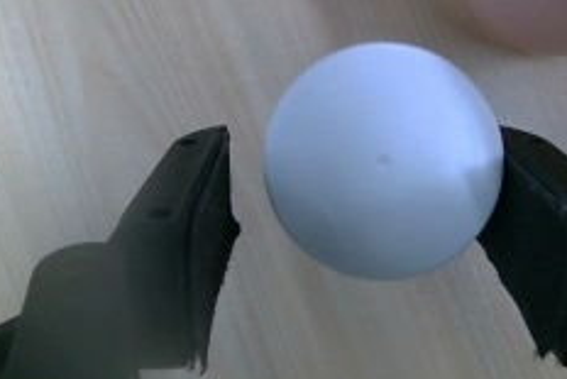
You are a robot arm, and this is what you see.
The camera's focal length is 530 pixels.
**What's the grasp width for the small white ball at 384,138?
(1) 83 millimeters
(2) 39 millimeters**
(2) 39 millimeters

